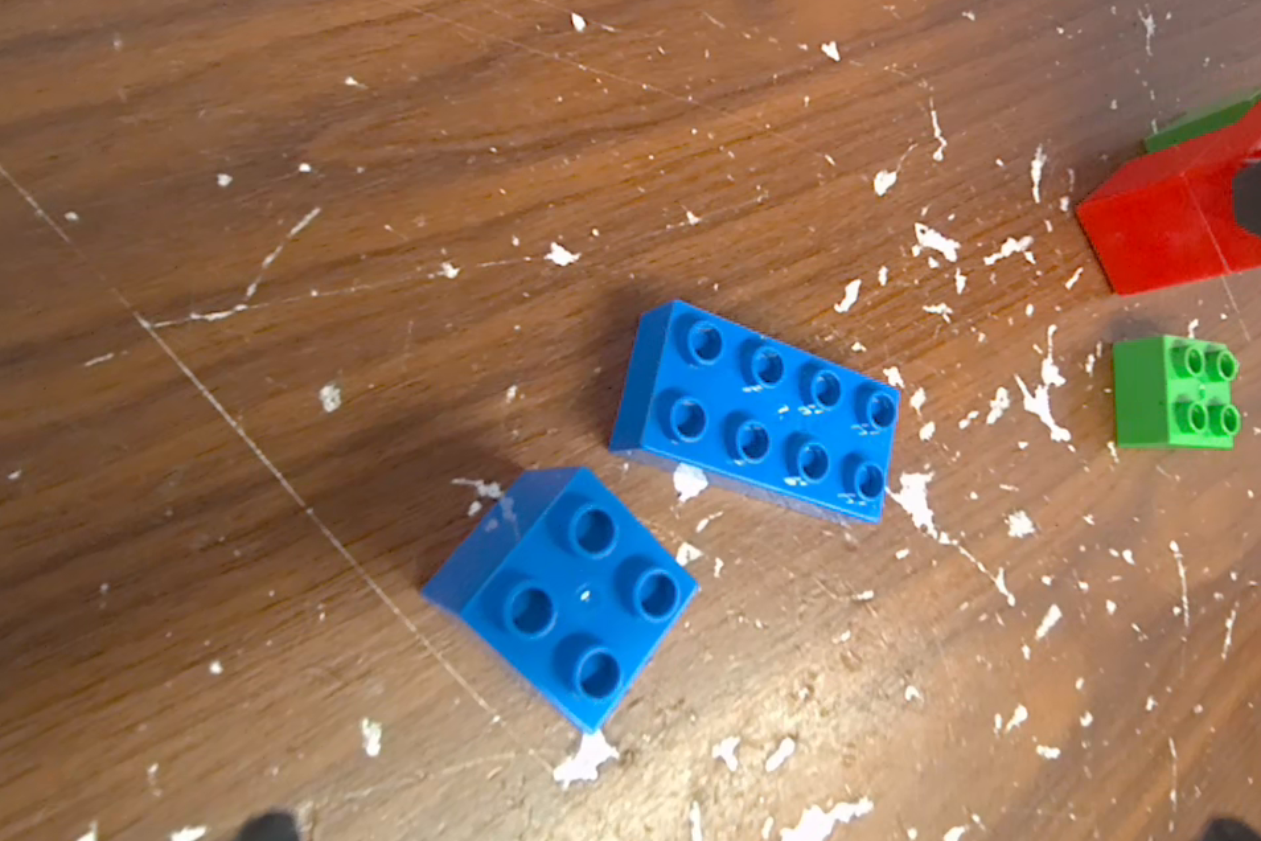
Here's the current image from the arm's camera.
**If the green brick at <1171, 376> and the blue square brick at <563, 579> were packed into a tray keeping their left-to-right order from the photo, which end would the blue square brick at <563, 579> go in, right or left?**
left

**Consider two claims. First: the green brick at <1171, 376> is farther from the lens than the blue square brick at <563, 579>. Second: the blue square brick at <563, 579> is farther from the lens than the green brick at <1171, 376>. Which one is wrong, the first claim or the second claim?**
the second claim

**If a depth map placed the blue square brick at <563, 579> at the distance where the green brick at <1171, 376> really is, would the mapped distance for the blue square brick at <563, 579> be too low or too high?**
too high

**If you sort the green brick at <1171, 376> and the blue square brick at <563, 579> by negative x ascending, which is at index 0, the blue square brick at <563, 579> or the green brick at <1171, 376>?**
the green brick

